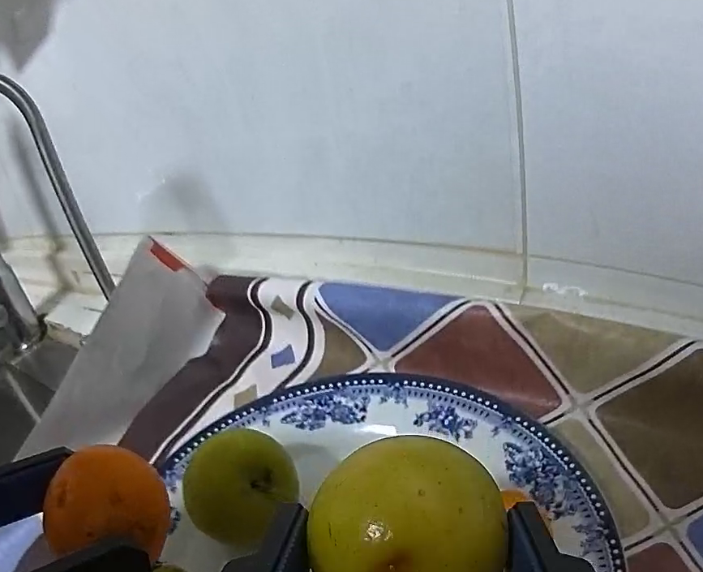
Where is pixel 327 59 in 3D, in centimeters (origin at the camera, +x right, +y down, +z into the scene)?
(-1.4, -11.4, 23.3)

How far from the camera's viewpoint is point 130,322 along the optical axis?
0.933 ft

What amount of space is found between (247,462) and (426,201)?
0.498 feet

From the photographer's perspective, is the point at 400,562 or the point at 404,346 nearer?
the point at 400,562

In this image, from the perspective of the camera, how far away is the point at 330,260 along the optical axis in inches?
11.78

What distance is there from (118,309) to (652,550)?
0.984 ft

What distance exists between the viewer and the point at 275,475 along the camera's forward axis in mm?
186

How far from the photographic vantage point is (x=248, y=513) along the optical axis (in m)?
0.175

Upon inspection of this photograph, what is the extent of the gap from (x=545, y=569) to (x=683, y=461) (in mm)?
147

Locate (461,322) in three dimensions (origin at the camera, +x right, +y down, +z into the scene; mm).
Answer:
(53, 17, 237)

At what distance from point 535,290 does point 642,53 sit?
12.7cm

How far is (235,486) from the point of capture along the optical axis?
17.7 centimetres

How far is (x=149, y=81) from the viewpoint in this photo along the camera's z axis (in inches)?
11.85

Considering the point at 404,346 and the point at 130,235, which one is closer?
the point at 404,346

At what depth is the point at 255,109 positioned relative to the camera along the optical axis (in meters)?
0.273

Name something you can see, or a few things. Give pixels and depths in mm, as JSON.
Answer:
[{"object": "green apple", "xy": [237, 483], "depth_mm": 178}, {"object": "yellow-green apple", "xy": [408, 542], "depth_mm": 87}]

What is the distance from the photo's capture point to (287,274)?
30.5 centimetres

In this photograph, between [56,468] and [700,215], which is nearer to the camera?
[56,468]
